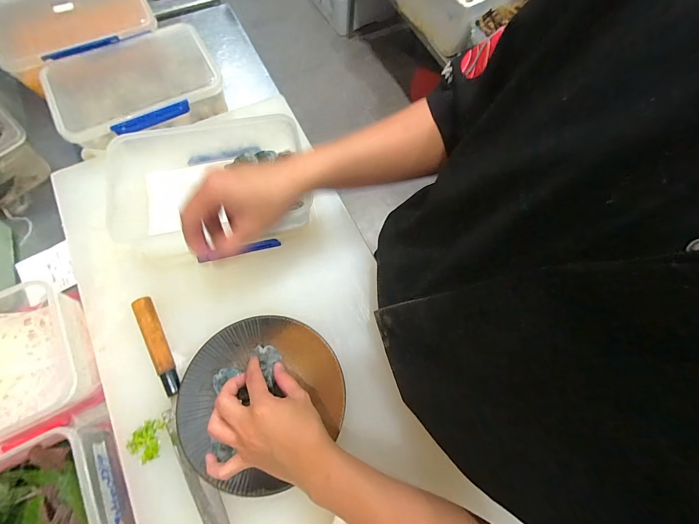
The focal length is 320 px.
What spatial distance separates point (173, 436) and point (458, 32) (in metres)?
1.44

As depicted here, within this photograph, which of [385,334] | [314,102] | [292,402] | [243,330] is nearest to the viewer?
[292,402]

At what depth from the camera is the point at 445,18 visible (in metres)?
1.15

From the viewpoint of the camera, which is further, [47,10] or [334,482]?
[47,10]

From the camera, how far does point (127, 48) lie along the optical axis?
525 millimetres

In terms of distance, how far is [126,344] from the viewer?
42.0 centimetres

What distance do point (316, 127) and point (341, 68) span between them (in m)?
0.45

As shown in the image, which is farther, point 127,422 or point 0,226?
point 0,226

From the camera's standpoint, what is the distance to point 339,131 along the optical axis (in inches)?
64.33

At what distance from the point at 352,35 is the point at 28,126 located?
1.78 m

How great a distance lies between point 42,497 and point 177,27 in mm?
694

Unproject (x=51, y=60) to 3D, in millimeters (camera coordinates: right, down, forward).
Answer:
(-480, -325, 507)

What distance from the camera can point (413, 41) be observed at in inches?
70.47

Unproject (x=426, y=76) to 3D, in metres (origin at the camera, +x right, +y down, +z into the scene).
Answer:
(0.418, -1.005, 1.711)

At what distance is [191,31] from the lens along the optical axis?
550 mm

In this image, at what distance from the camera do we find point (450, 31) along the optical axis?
1157mm

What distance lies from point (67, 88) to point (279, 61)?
1.53 meters

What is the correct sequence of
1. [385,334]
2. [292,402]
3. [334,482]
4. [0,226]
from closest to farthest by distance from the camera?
[334,482] → [292,402] → [385,334] → [0,226]

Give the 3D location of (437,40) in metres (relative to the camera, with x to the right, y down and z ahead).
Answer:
(0.330, -0.835, 1.186)

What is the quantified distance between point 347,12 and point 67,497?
2.24 metres

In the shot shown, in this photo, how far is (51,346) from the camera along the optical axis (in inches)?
17.07

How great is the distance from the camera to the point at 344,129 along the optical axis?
163.4cm

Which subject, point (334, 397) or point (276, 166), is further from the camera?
point (334, 397)
